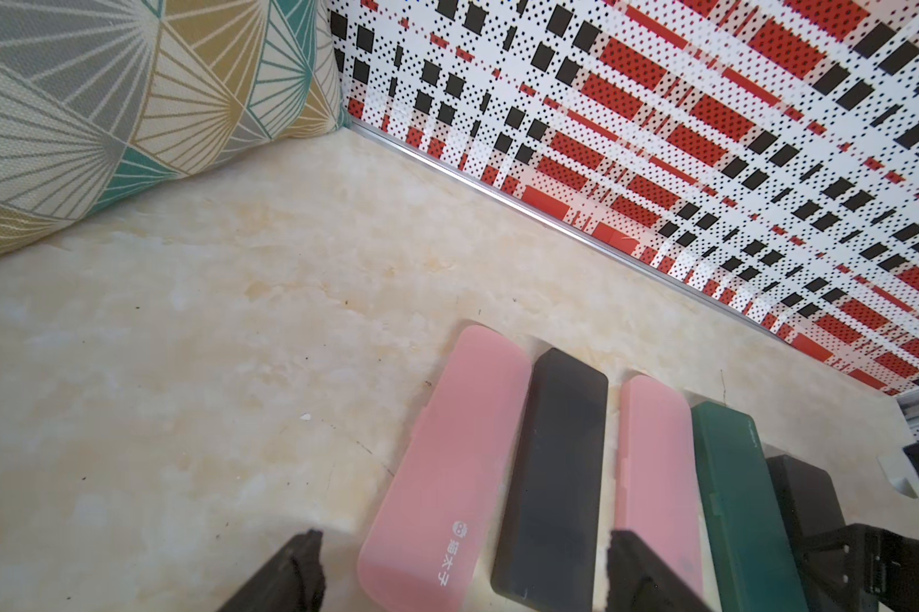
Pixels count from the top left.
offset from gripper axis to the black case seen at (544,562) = right: 57 mm and down: 161 mm
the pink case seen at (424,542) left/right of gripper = left
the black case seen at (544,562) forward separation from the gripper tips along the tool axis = 107 mm
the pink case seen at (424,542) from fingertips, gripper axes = left: 24 mm, down: 139 mm and forward: 105 mm
